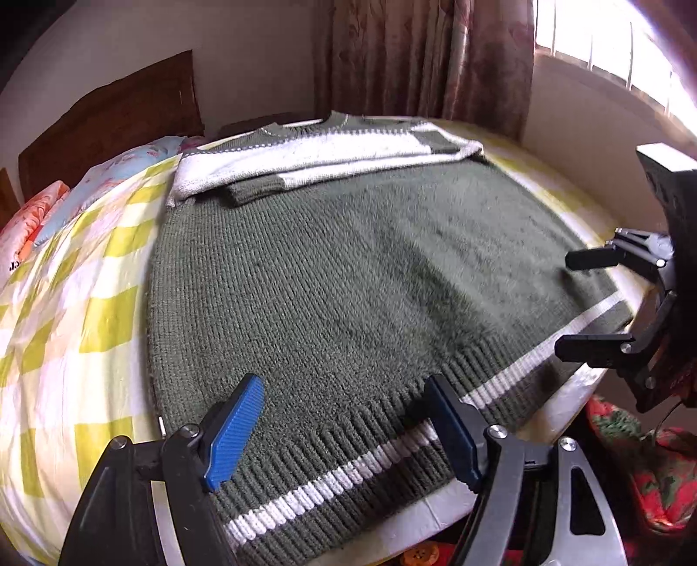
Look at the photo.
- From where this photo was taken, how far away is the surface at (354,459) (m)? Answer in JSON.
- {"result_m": 0.100}
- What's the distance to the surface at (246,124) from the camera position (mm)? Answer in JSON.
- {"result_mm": 1290}
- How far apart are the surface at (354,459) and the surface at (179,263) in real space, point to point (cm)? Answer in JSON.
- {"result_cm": 17.0}
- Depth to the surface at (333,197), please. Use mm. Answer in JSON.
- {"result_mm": 211}
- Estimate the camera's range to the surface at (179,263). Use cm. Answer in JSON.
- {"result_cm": 16.7}
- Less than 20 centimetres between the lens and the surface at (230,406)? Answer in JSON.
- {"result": true}
